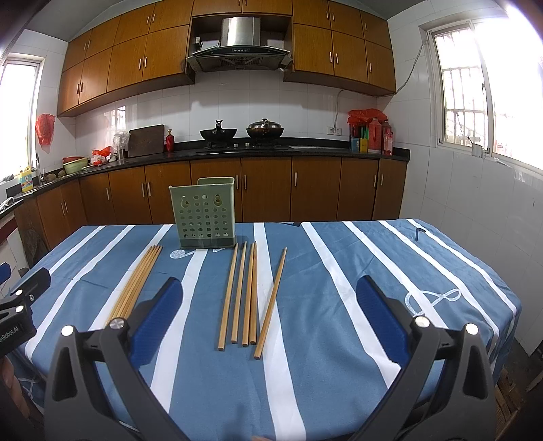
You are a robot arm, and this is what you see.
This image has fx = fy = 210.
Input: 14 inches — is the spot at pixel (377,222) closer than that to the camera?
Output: No.
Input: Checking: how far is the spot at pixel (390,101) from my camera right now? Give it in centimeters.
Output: 170.2 centimeters from the camera.
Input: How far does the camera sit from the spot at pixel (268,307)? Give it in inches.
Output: 11.1 inches.
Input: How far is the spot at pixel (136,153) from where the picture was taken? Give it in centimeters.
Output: 172.2 centimeters, roughly.
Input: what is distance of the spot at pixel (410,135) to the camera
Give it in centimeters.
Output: I'd estimate 153.9 centimeters.
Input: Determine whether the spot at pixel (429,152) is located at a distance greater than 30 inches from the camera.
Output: Yes.
